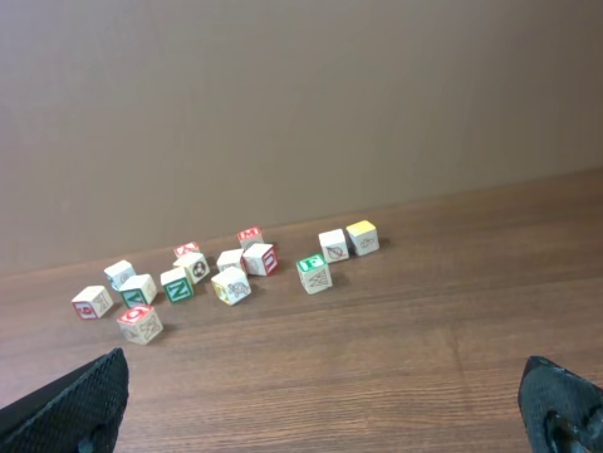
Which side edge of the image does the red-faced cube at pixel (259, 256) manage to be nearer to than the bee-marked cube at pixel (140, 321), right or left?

right

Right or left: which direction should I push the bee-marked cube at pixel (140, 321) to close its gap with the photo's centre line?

right

